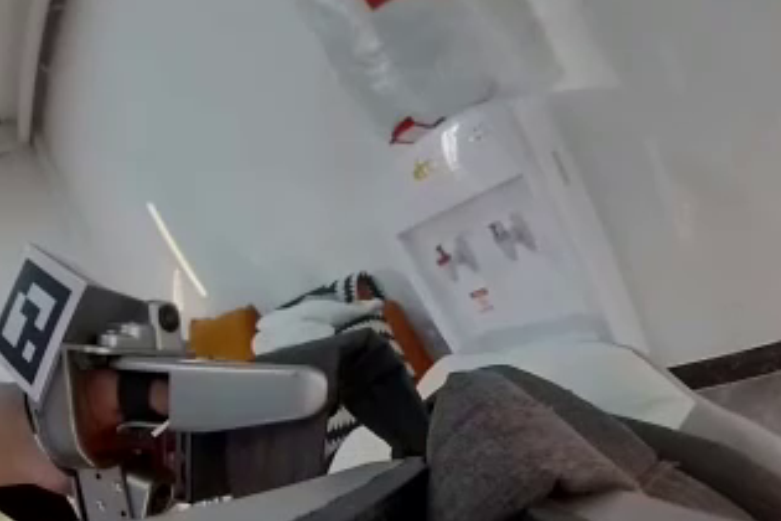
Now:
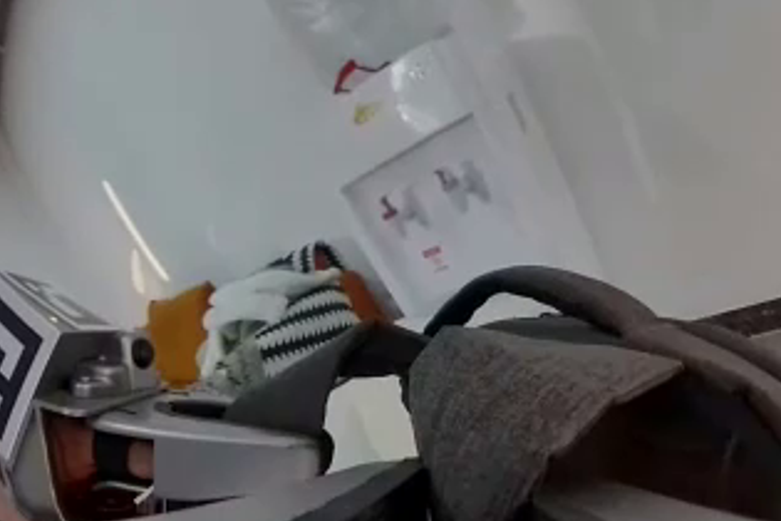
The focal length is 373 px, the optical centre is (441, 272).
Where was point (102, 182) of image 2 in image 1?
[147, 204]
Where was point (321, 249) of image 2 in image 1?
[363, 279]
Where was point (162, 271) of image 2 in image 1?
[202, 289]
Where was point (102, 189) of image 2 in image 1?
[147, 211]
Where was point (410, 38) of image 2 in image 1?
[462, 96]
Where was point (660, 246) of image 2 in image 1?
[690, 286]
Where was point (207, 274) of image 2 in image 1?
[249, 297]
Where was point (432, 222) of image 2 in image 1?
[480, 266]
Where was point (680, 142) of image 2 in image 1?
[709, 189]
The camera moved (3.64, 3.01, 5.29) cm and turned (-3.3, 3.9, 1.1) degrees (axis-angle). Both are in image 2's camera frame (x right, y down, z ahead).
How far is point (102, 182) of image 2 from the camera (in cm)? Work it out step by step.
Match in image 1: (147, 204)
Lens distortion: too large to triangulate
Estimated depth ≈ 134.4 cm
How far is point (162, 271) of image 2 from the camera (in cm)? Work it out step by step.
Match in image 1: (202, 289)
Lens distortion: too large to triangulate
Estimated depth ≈ 148.6 cm
